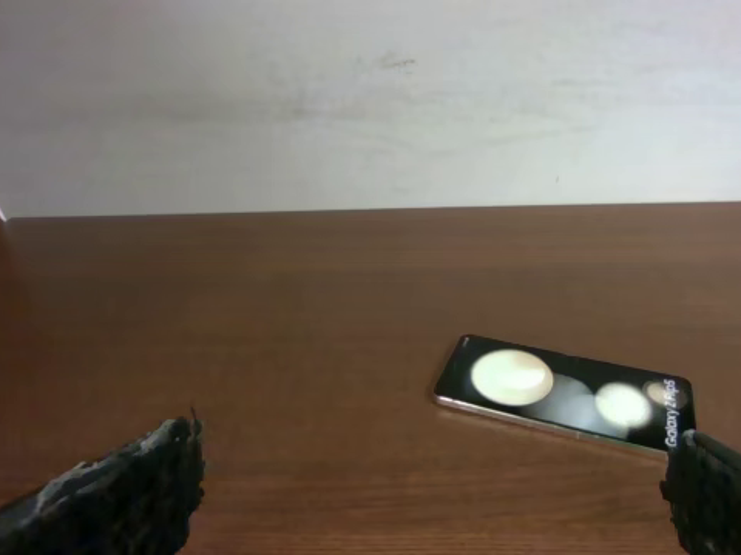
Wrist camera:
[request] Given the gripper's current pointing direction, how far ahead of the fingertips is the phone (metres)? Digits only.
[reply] 0.200
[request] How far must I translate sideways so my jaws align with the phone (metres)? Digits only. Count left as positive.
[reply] -0.070
